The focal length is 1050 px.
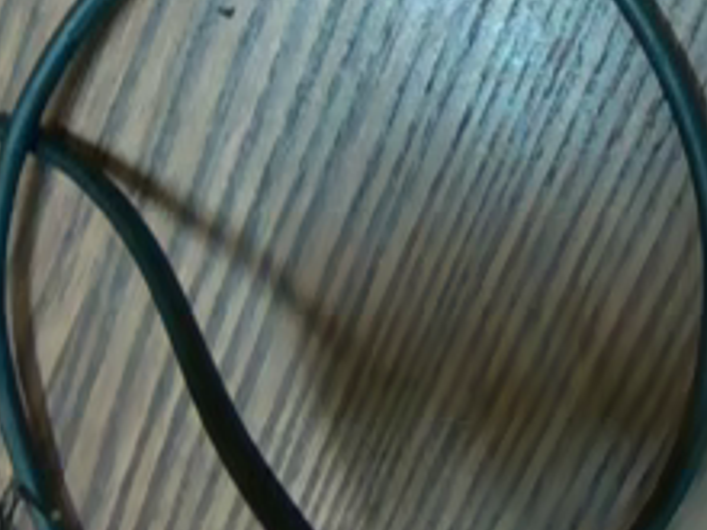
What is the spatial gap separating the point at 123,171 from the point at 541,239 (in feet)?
0.21

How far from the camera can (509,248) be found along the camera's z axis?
5.65 inches

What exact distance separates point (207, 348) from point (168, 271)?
0.062ft

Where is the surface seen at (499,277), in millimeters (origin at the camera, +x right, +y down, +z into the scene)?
(21, 2, 145)

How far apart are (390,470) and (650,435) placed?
0.128 ft

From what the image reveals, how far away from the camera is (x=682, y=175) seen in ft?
0.43

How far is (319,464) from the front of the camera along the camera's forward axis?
0.532 feet

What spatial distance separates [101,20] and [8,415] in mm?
64

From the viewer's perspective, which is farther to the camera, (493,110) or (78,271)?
(78,271)

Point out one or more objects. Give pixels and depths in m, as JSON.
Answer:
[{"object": "coil", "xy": [686, 207], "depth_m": 0.134}]

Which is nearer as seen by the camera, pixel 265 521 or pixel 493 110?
pixel 493 110

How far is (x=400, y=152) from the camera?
146 millimetres

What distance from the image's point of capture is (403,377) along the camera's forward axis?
15.3cm

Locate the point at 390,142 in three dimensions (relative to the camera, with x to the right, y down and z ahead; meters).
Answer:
(0.006, -0.017, 0.146)

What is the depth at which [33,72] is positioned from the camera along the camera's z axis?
0.509ft

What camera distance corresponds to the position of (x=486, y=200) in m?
0.14

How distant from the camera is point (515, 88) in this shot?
13.8 cm
